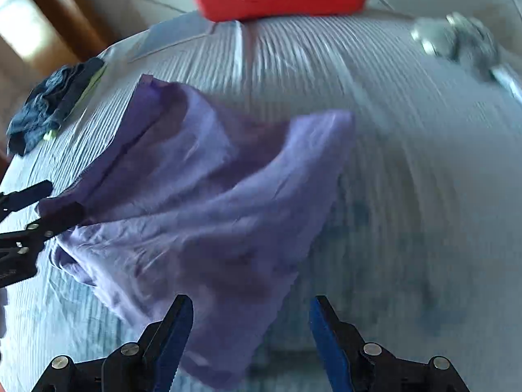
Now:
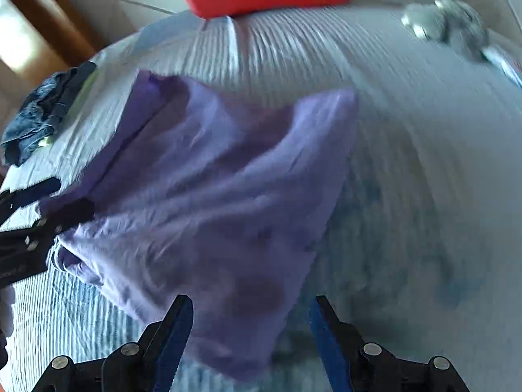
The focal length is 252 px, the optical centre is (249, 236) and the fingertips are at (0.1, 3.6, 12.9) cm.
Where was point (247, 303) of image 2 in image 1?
[228, 317]
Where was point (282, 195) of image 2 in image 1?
[268, 218]
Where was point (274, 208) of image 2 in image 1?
[258, 231]
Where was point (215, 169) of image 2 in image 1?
[208, 184]
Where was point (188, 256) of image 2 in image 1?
[173, 271]
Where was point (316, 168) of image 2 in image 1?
[304, 192]
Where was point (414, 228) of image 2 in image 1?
[400, 253]
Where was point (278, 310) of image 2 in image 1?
[258, 326]
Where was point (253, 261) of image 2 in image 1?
[236, 280]
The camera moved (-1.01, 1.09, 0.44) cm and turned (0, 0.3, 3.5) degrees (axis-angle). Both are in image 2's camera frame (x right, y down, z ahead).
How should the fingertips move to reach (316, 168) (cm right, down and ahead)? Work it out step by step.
Same point in image 1: (304, 192)
Lens distortion: small
Without the rotation = (304, 192) rotated by (0, -0.3, -3.5) degrees = (300, 189)
Parallax in y = 189 - 168 = 21 px
Pixels from centre = 189 - 236 = -47 px
Depth = (focal length · move down - pixels from centre · move ahead) / parallax = (252 · 1.09 - (-47) · 0.44) / 21 = (274.68 - (-20.68)) / 21 = 295.36 / 21 = 14.1 cm
Right of the camera ≈ 4.0 cm
Down from the camera ≈ -4.0 cm
Offset = (right, down, depth) - fingertips = (4.0, -4.0, 14.1) - (0.1, 3.6, 12.9) = (3.9, -7.6, 1.2) cm
Between the fingers? no
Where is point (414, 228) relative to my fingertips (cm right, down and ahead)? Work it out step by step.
Same point in image 1: (400, 253)
Lens distortion: too large to triangulate
Depth ≈ 15.0 cm
Right of the camera ≈ 11.7 cm
Down from the camera ≈ -0.6 cm
Offset = (right, down, depth) - fingertips = (11.7, -0.6, 15.0) - (0.1, 3.6, 12.9) = (11.6, -4.2, 2.1) cm
Between the fingers? no
